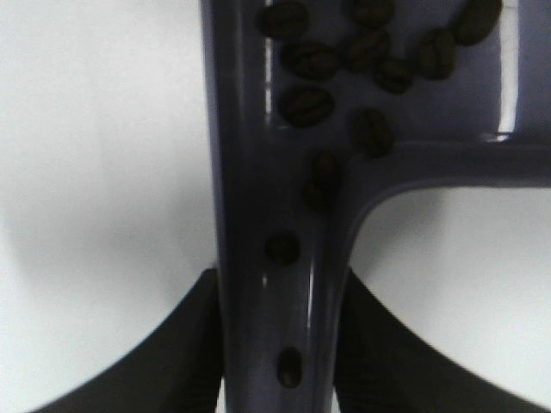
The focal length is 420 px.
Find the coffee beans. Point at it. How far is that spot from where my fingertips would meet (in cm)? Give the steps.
Where the fingertips would meet: pixel (273, 299), depth ≈ 12.1 cm
Coffee beans: pixel (306, 104), depth ≈ 11.2 cm
Ahead = object depth - fingertip depth = 11.2 - 12.1 = -0.9 cm
Right of the fingertips ≈ 0.9 cm
Down from the fingertips ≈ -5.4 cm
Distance = sqrt(ahead^2 + right^2 + down^2) = sqrt((-0.9)^2 + 0.9^2 + (-5.4)^2) = 5.5 cm
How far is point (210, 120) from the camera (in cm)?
11.4
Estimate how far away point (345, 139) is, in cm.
11.9
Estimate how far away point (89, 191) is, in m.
0.115
